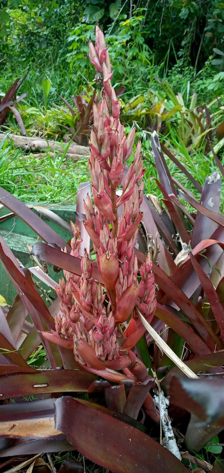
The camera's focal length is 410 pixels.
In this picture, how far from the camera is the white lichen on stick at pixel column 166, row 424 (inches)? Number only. 29.3
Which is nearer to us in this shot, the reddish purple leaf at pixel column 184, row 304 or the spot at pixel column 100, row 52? spot at pixel column 100, row 52
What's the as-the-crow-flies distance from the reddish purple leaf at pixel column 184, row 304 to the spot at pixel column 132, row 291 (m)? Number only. 0.311
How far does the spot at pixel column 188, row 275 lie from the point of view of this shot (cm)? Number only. 96.2
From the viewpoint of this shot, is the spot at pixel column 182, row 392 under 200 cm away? Yep
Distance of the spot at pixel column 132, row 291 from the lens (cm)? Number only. 57.6
